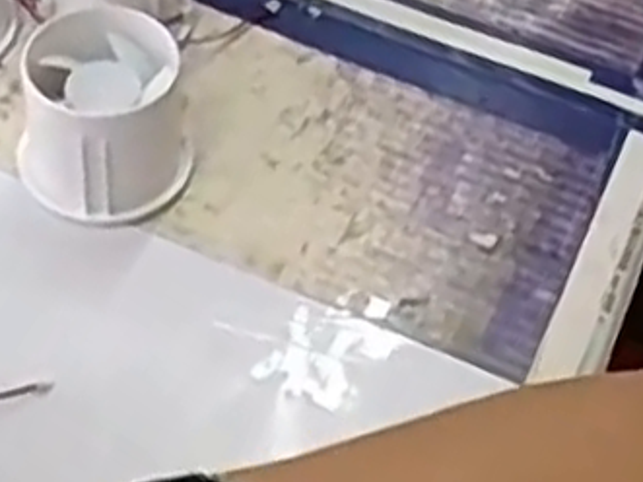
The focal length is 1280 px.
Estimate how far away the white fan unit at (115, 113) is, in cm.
42.6
